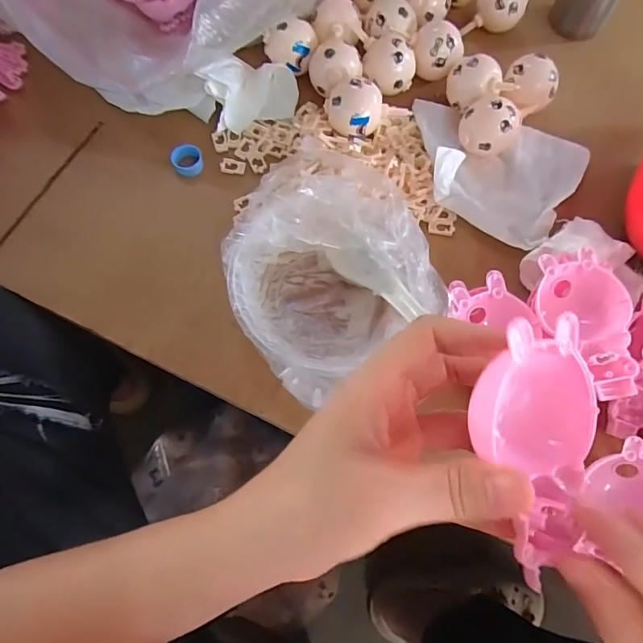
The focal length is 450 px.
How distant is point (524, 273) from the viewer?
367 millimetres

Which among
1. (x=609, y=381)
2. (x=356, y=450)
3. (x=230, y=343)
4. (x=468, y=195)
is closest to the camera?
(x=356, y=450)

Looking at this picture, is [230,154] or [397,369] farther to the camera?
[230,154]

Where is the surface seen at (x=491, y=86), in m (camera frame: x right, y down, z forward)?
(0.152, -0.209, 0.403)

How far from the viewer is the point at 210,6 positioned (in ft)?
1.146

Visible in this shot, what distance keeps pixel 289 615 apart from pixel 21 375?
0.517 m

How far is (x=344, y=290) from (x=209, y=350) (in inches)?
4.69

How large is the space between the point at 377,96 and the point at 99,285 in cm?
30.4

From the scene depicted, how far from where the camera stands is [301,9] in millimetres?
414

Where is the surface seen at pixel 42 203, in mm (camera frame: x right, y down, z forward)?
(-249, -105, 403)

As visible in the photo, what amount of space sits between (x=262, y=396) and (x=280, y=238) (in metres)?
0.120

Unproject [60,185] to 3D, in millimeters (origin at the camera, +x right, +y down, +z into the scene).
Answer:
(-236, -123, 411)

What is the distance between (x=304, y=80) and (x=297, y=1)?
0.205 ft

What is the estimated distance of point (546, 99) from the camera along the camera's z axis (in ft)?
1.340

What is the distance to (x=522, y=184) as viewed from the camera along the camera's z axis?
0.406 m

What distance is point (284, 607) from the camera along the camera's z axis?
63.6cm

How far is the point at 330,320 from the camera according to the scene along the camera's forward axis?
36.1cm

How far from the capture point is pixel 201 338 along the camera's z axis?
1.200 feet

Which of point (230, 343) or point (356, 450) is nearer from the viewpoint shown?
point (356, 450)

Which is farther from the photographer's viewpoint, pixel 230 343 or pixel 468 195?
pixel 468 195

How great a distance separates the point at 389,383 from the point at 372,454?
2.9cm

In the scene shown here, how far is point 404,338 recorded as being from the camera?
19.0cm

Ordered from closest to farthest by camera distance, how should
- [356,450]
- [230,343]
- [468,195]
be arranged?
[356,450], [230,343], [468,195]
